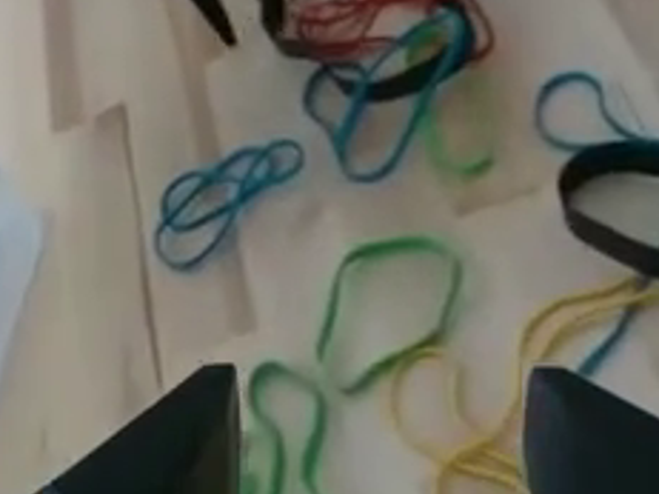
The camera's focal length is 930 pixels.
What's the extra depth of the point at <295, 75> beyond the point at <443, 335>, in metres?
The gap is 0.093 m.
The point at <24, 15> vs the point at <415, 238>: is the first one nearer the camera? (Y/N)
N
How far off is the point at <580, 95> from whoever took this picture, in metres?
Somewhere near 0.369 m.
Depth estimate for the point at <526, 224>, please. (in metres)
0.349 m, roughly.
